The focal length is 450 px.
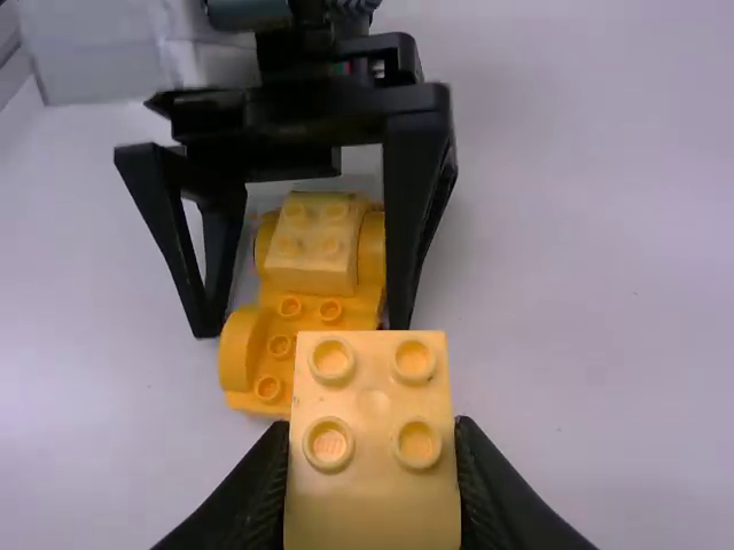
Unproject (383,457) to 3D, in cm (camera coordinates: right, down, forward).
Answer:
(0.3, 3.4, 8.6)

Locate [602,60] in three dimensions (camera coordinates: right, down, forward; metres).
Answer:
(0.137, -0.129, 0.261)

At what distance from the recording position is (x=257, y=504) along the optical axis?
0.213ft

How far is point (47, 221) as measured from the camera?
256 millimetres

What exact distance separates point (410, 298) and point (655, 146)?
15.9 cm

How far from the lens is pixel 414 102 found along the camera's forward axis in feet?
0.459

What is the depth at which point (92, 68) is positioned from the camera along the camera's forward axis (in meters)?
0.100

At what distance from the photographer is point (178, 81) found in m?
0.100

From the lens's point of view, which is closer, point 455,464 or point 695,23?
point 455,464

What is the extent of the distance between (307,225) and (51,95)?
0.294ft

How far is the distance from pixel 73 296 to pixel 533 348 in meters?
0.219

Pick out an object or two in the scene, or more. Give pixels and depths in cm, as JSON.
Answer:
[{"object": "yellow block", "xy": [373, 504], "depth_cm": 8.3}]

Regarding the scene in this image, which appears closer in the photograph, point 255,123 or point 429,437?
point 429,437

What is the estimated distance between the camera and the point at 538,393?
6.61 inches

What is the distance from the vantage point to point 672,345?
170 mm

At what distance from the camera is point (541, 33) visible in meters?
0.283

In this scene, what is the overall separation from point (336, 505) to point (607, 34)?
310mm

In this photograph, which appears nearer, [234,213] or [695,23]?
[234,213]
